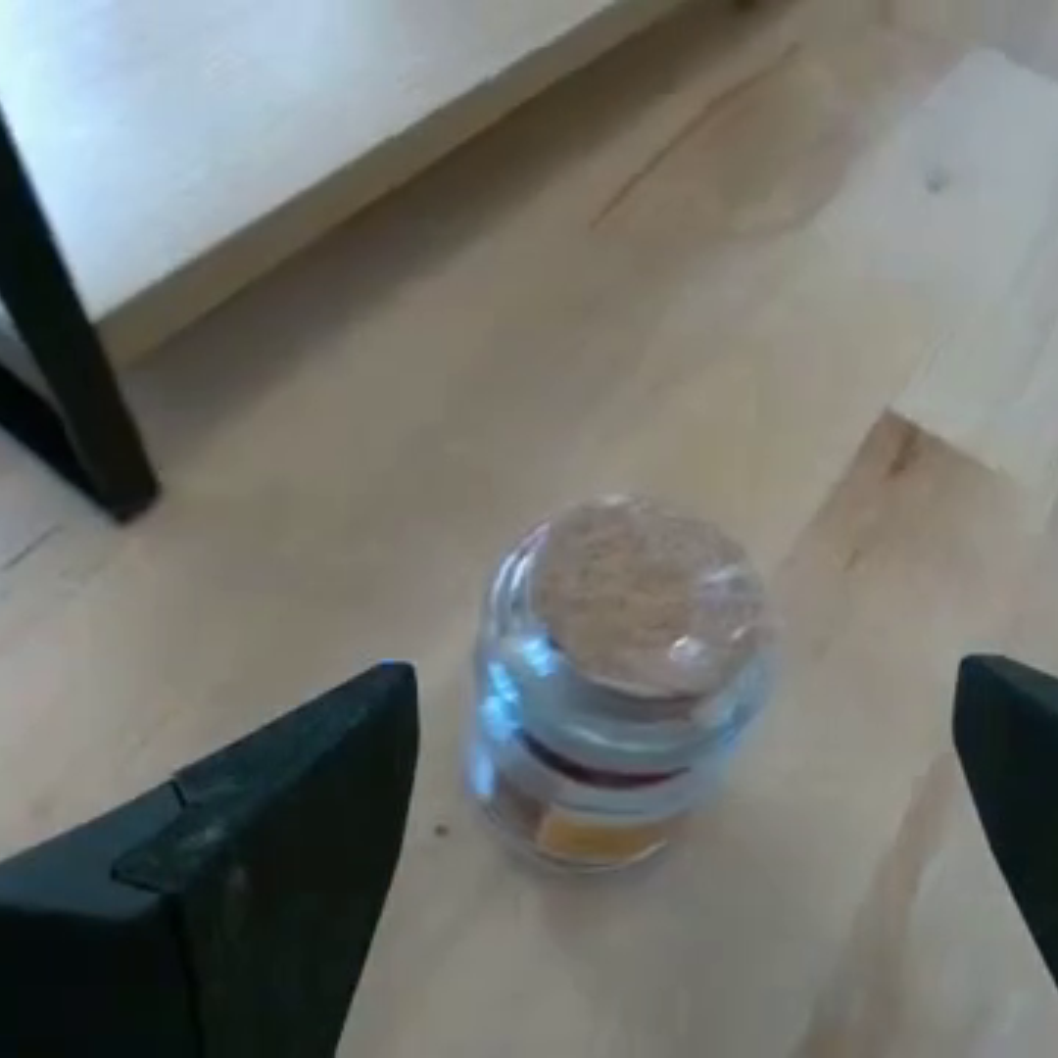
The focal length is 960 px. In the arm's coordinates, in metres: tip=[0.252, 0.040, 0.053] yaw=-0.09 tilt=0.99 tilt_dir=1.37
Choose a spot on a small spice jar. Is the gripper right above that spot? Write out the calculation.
Small spice jar: pixel (624, 633)
Going straight down, the gripper lands at: (657, 739)
Gap right in the picture ~ -0.006 m
Gap up in the picture ~ 0.010 m
Picture right, in the arm's axes = (cos(yaw), sin(yaw)) = (cos(-0.09), sin(-0.09)) = (0.996, -0.090)
Picture up, in the arm's axes = (-sin(yaw), cos(yaw)) = (0.090, 0.996)
Move = gap right * picture right + gap up * picture up = -0.006 * (0.996, -0.090) + 0.010 * (0.090, 0.996) = (-0.005, 0.011) m
Target = tip + move = (0.252, 0.040) + (-0.005, 0.011) = (0.247, 0.051) m
Distance to move = sqrt((-0.005)**2 + 0.011**2) = 0.012 m
Lined up (within 0.02 m)? 0.012 < 0.02, so yes
